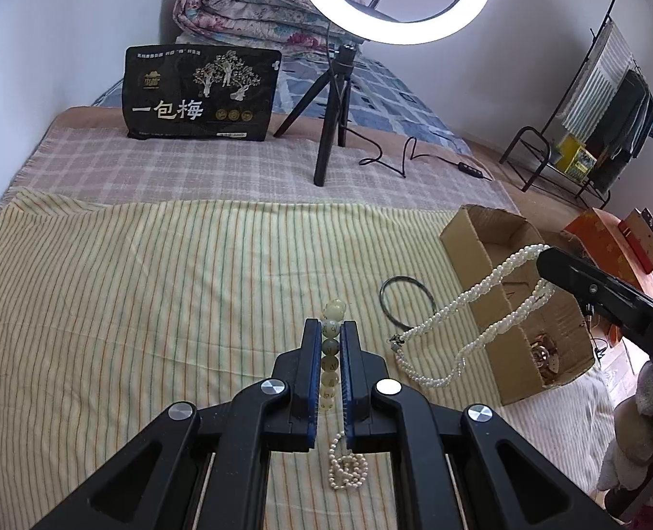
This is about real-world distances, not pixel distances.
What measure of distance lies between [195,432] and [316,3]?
403mm

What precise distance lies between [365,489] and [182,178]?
15.20 inches

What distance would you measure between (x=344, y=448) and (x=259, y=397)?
174 millimetres

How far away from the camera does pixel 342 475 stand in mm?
191

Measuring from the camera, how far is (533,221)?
54.20 inches

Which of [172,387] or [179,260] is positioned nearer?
[172,387]

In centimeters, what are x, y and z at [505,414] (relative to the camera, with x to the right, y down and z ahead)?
(19.7, 16.8, 25.6)

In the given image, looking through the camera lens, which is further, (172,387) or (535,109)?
(535,109)

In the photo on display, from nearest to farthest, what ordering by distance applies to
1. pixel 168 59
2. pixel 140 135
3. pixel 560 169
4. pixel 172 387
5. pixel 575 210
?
pixel 172 387
pixel 168 59
pixel 140 135
pixel 560 169
pixel 575 210

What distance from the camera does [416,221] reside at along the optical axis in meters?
0.41

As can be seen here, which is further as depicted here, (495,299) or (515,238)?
(515,238)

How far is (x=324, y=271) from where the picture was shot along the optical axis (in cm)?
30.8

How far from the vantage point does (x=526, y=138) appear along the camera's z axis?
1.68 m

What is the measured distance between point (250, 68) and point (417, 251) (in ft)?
1.14

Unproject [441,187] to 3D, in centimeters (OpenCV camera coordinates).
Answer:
(21.4, -14.3, 51.0)

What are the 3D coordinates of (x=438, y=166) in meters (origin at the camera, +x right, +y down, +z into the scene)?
(0.234, -0.204, 0.565)

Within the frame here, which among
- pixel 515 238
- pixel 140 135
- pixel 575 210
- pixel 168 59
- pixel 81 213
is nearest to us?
pixel 81 213

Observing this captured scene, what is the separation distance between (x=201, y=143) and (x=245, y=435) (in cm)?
43.1

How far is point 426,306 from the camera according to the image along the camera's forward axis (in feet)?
1.04

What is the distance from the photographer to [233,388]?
21.2cm

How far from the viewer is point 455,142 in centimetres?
76.0

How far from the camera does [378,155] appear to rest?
510mm

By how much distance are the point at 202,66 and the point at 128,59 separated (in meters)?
0.12
